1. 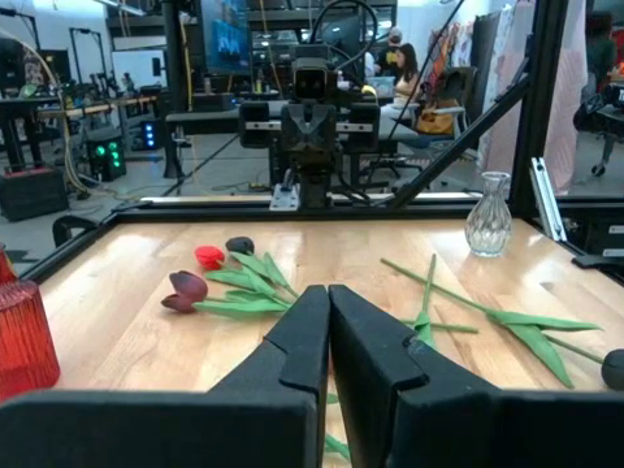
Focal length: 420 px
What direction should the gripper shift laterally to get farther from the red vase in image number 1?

right

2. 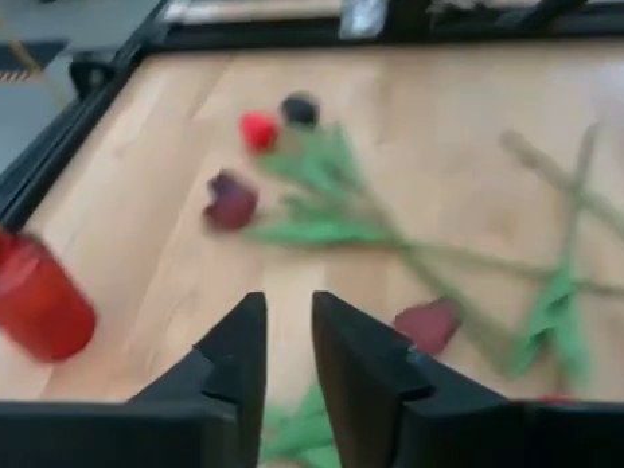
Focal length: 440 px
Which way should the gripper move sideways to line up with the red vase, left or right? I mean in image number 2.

left

